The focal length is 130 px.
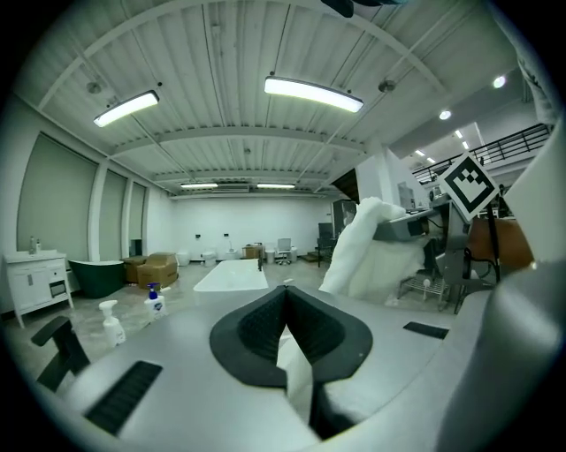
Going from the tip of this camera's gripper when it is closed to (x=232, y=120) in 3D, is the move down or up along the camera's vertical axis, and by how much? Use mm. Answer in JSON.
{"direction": "up", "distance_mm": 1695}

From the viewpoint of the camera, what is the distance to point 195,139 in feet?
5.956

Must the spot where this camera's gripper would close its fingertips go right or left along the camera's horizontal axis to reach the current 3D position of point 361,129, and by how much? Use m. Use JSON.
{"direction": "right", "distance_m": 1.425}

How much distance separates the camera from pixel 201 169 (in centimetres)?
326.0

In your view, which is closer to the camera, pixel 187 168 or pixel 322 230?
pixel 187 168

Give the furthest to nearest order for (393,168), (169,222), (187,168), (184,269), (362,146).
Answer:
(169,222)
(184,269)
(187,168)
(362,146)
(393,168)

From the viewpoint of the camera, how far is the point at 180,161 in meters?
2.648

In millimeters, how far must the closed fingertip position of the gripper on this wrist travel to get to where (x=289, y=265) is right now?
4377

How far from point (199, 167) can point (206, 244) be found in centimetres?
281.5

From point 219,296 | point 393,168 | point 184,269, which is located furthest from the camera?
point 184,269

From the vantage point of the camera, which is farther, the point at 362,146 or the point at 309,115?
the point at 362,146

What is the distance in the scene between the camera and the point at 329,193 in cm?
522.5

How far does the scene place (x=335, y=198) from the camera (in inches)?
226.55

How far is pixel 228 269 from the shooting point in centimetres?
182.9

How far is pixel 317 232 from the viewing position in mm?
5545

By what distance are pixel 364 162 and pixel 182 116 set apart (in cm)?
387.6

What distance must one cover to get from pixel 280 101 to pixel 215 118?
41.47 inches

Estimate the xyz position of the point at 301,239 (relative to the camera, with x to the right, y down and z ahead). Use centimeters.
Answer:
(70.8, 70.1, 537.2)

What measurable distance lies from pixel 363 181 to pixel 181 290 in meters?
4.660

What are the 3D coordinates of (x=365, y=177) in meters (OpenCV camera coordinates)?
(2.021, -1.126, 2.915)

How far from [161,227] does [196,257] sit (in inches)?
66.15

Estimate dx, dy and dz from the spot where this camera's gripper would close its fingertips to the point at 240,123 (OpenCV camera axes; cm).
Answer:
(-71.1, -169.7, 174.8)

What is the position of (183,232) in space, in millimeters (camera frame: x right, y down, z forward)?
(-3816, 389, 4413)

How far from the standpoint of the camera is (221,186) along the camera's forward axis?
4198 millimetres

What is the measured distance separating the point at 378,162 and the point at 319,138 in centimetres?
124.0

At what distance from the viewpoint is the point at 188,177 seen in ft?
10.600

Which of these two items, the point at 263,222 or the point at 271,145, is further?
the point at 263,222
